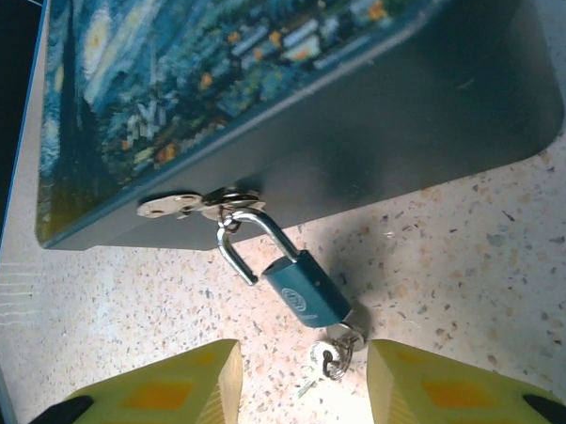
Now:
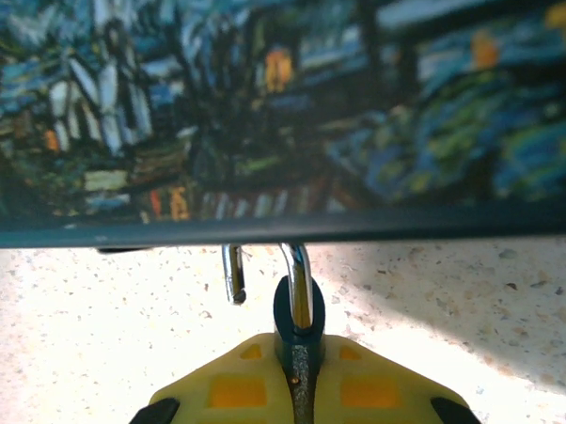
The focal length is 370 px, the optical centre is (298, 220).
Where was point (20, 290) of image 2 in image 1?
[94, 315]
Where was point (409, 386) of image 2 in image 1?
on the gripper
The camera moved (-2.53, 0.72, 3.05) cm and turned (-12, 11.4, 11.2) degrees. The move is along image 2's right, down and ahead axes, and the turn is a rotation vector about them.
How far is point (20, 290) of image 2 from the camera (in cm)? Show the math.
Same point in image 1: (94, 315)
Lens distortion: small
Corrected for the turn = (94, 315) rotated by (12, -11.4, -11.2) degrees = (16, 291)
Shift in x = 16 - 20 = -4 px, too small to triangulate
Estimated depth ≈ 23.2 cm
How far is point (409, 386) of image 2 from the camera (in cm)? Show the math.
Same point in image 1: it moves with the camera, so can't triangulate
Estimated depth ≈ 6.6 cm
